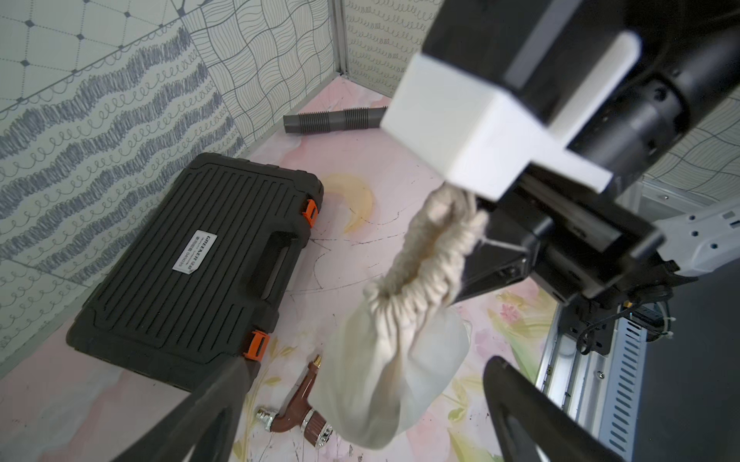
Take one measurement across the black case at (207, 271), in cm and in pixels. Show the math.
True size ≈ 28.5 cm
Edges: (145, 225), (276, 322)
Size in pixels = √((276 - 145)² + (322 - 225)²) = 163 px
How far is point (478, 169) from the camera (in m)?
0.060
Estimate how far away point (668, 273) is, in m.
0.313
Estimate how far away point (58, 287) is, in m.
0.458
